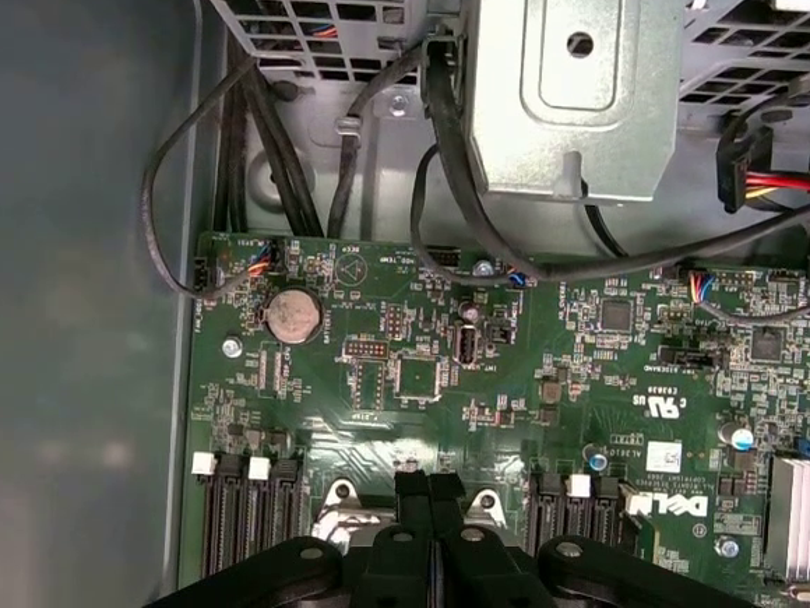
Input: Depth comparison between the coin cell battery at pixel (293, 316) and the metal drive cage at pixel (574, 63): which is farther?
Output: the coin cell battery
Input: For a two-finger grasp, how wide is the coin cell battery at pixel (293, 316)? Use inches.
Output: roughly 0.9 inches
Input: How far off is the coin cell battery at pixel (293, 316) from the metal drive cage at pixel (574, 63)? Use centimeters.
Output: roughly 12.9 centimeters
